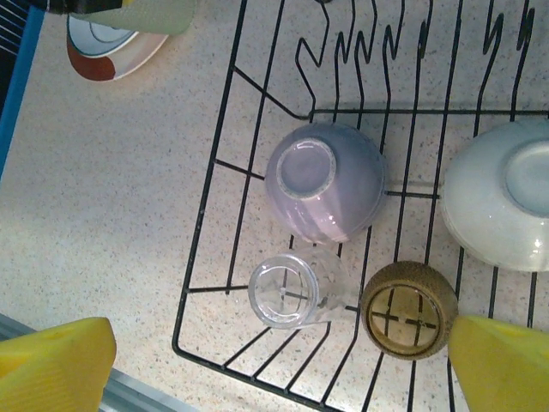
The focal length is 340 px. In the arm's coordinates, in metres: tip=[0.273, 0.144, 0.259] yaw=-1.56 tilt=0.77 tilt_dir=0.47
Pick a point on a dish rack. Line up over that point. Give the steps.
Dish rack: pixel (464, 73)
Going straight down, the gripper lands at: (366, 303)
Gap right in the picture: about 0.090 m
Gap up in the picture: about 0.209 m
Picture right, in the arm's axes = (cos(yaw), sin(yaw)) = (cos(-1.56), sin(-1.56)) = (0.011, -1.000)
Picture up, in the arm's axes = (-sin(yaw), cos(yaw)) = (1.000, 0.011)
Move = gap right * picture right + gap up * picture up = 0.090 * (0.011, -1.000) + 0.209 * (1.000, 0.011) = (0.210, -0.088) m
Goal = tip + move = (0.273, 0.144) + (0.210, -0.088) = (0.483, 0.056) m
Distance to move = sqrt(0.210^2 + (-0.088)^2) = 0.228 m
Already lined up (within 0.02 m)? 0.228 >= 0.02, so no
